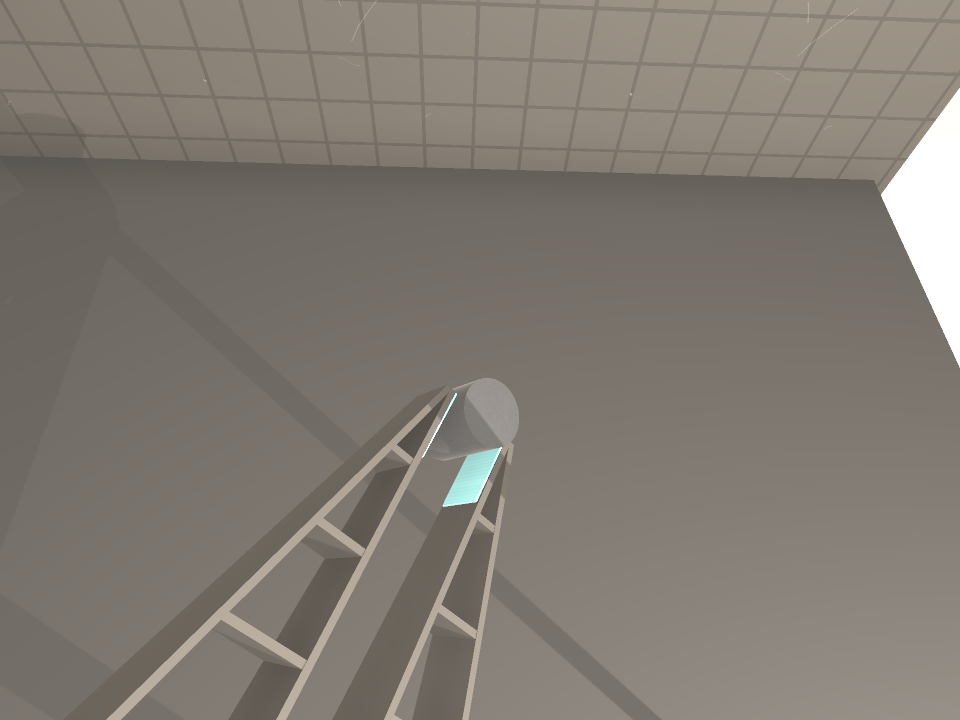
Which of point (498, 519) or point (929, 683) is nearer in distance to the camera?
point (498, 519)

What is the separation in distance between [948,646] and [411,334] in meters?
0.28

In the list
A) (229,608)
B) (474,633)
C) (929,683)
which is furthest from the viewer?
(929,683)

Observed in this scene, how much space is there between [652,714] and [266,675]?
175 millimetres

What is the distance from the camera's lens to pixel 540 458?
0.32 meters

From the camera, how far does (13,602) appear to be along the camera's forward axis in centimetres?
27.7

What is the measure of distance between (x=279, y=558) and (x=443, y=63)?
0.30 metres

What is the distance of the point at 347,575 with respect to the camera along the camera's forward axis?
0.16 metres

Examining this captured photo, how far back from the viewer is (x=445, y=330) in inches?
14.17

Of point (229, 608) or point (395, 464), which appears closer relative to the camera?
point (229, 608)

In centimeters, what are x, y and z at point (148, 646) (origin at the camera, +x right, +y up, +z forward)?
(-7.2, -6.2, 14.4)

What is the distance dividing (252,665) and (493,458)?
5.95 inches

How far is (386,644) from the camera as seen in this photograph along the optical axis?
0.17 metres

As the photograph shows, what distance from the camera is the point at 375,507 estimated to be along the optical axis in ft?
0.57

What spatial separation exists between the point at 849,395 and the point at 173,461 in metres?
0.34

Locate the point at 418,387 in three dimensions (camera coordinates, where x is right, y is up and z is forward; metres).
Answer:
(-0.031, -0.014, 0.340)

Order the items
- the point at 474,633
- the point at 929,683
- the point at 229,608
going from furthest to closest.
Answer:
the point at 929,683
the point at 474,633
the point at 229,608

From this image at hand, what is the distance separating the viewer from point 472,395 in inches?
7.55

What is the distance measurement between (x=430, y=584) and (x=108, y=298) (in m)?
0.28

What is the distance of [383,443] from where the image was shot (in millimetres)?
178

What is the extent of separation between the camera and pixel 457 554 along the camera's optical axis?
0.589 feet

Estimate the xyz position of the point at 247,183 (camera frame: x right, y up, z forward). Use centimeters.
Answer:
(-14.4, 11.0, 41.3)
